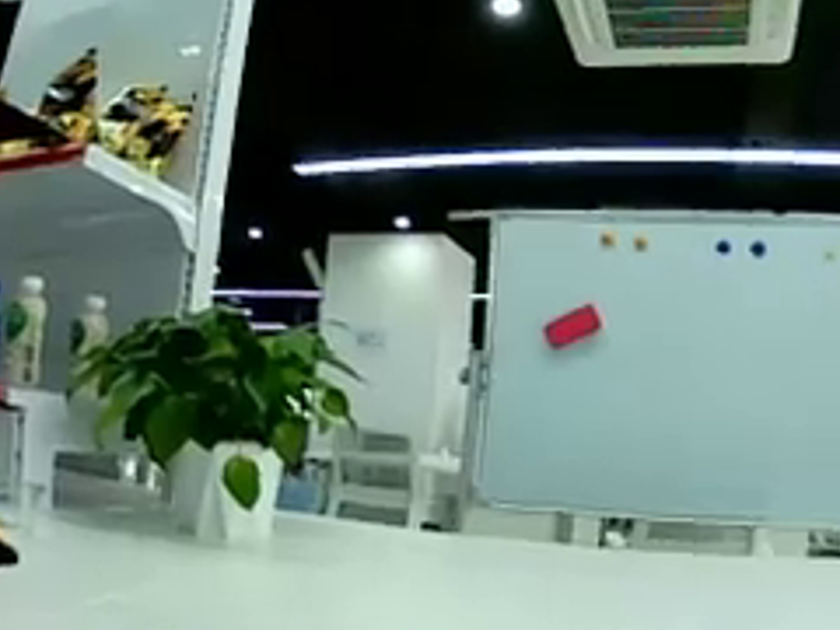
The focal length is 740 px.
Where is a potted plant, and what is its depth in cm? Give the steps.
Pixel: (222, 404)
Edges: (150, 318), (288, 467)
Size in the image = sqrt((288 - 150)**2 + (467 - 318)**2) = 203 px
Actual size ~ 26.9 cm
Distance = focal length * actual size / size in the image = 740 * 26.9 / 203 = 98.1 cm
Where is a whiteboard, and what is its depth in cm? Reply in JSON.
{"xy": [743, 386], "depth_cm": 121.6}
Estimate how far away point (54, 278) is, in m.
1.39
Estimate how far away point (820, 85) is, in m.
3.38
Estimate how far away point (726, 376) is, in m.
1.23
